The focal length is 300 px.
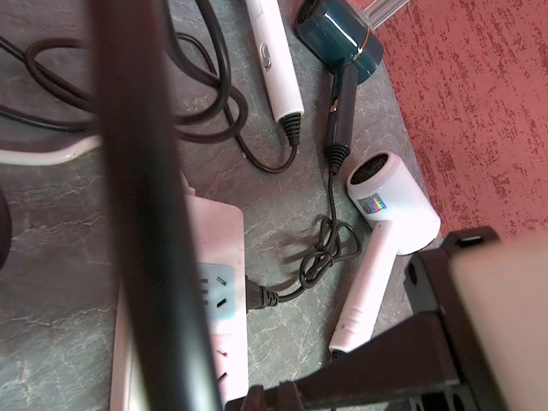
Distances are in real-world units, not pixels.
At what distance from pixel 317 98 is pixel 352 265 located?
0.21m

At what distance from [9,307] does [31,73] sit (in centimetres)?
12.8

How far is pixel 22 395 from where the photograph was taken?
141mm

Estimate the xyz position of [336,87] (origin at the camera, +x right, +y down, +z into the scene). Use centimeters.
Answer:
(8.2, -14.3, 40.7)

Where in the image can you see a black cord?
(191, 119)

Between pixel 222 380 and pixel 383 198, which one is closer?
pixel 222 380

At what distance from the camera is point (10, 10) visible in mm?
193

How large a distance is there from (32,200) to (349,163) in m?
0.36

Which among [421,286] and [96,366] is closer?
[421,286]

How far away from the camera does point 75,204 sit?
183mm

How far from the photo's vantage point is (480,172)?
1.969 feet

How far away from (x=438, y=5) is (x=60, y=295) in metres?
0.76

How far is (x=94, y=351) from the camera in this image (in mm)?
166

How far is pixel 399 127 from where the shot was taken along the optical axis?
23.56 inches

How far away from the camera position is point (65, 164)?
18.7cm

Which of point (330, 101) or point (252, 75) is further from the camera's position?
point (330, 101)

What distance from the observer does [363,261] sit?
33.6 cm

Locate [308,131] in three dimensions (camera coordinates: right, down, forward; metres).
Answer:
(0.043, -0.084, 0.380)
